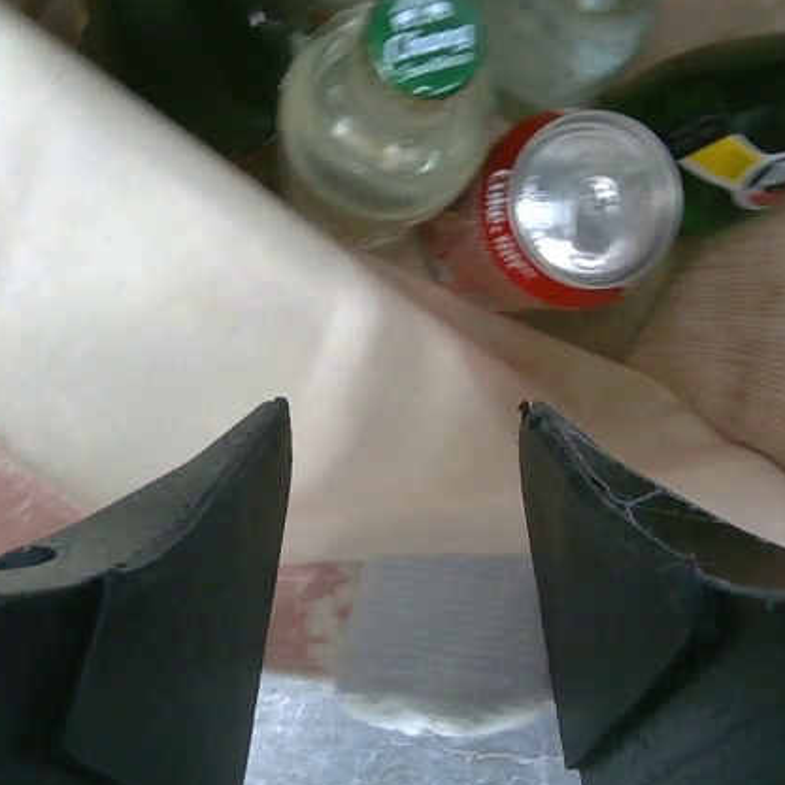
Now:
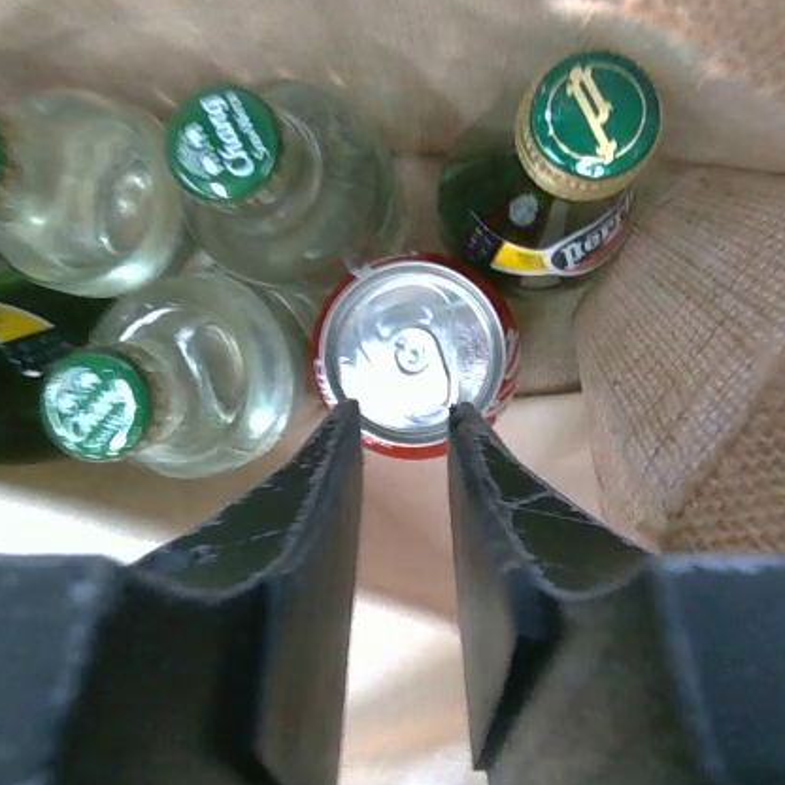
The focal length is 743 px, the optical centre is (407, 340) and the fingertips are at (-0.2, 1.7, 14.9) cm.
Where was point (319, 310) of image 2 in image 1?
[510, 128]
